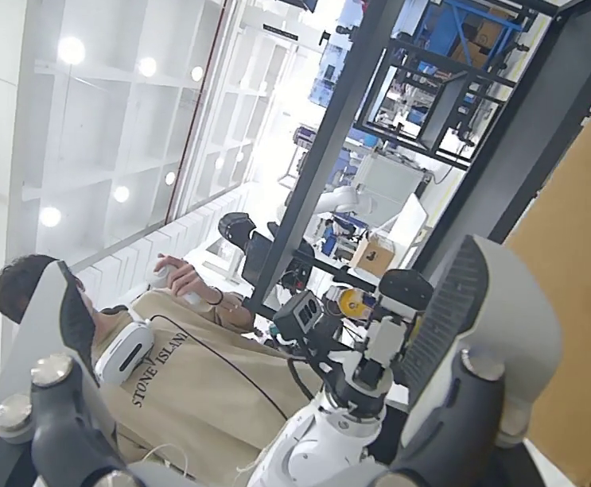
**What is the distance between the camera and the point at column 118, row 378? [mm]**
I'd estimate 863 mm.

**In the actual world, the point at column 565, row 396 is how far from the point at column 178, row 201? [mm]**
Looks like 5720 mm.

**How far away from the viewer does the point at column 565, row 396 sit? [mm]**
225 mm or so.

**Need to know the nearer one: the point at column 123, row 32 or the point at column 178, row 201.**
The point at column 123, row 32 sits closer.

